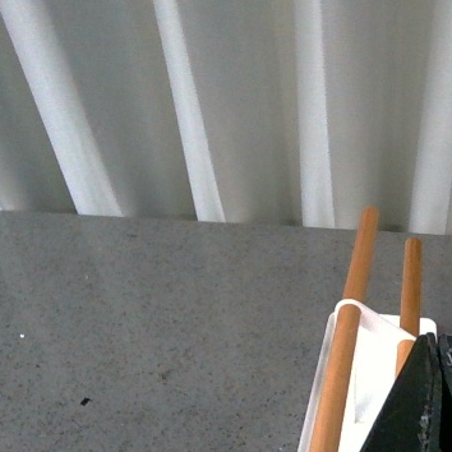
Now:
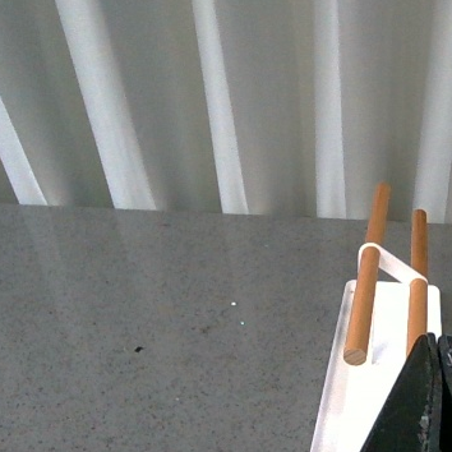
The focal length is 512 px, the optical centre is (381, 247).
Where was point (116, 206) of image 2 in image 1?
[78, 210]
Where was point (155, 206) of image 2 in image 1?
[120, 211]
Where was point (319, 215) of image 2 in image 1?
[305, 223]
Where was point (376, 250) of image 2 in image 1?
[355, 308]
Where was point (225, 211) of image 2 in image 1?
[200, 218]
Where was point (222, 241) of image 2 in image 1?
[194, 257]
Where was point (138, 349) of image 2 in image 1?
[85, 401]
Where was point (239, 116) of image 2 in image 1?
[209, 116]
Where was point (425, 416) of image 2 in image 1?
on the gripper
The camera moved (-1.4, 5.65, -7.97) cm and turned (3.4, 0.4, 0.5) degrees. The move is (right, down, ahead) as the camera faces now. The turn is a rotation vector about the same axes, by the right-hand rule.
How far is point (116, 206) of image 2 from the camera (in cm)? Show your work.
Same point in image 1: (78, 210)
Lens distortion: small
With the camera's turn undone = (78, 210) rotated by (-3.4, -0.4, -0.5) degrees = (74, 243)
Parallax in x = 74 - 116 = -42 px
Pixels from centre = 74 - 381 = -307 px
Depth = (focal length * move right - pixels from centre * move ahead) / parallax = (512 * (-1.4) - (-307) * (-7.97)) / (-42) = (-716.8 - 2446.79) / (-42) = -3163.59 / (-42) = 75.3 cm
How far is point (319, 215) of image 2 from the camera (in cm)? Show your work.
Same point in image 1: (305, 223)
Lens distortion: small
With the camera's turn undone = (305, 223) rotated by (-3.4, -0.4, -0.5) degrees = (301, 254)
Parallax in y = 254 - 215 = 39 px
Pixels from centre = 254 - 247 = 7 px
Depth = (focal length * move down - pixels from centre * move ahead) / parallax = (512 * 5.65 - 7 * (-7.97)) / 39 = (2892.8 - (-55.79)) / 39 = 2948.59 / 39 = 75.6 cm
